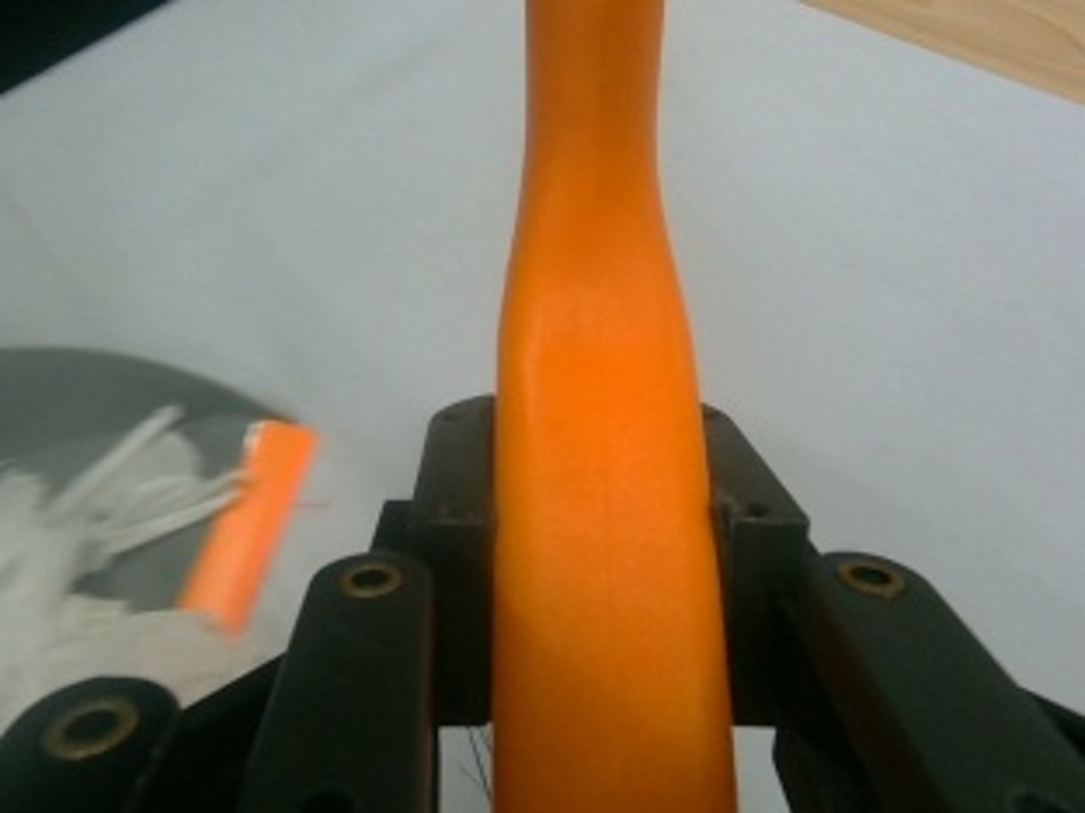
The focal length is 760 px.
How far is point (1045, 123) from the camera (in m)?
0.251
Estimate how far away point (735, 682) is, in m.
0.079
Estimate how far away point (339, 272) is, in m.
0.263
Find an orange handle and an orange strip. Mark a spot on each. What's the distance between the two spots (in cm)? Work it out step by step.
Orange handle: pixel (613, 748), depth ≈ 6.8 cm
Orange strip: pixel (224, 585), depth ≈ 20.6 cm
Gap in the image plane ≈ 8.8 cm
Depth gap = 20.6 − 6.8 = 13.8 cm
Total distance = √(gap in the image plane² + depth gap²) = √(8.8² + 13.8²) = 16.4 cm
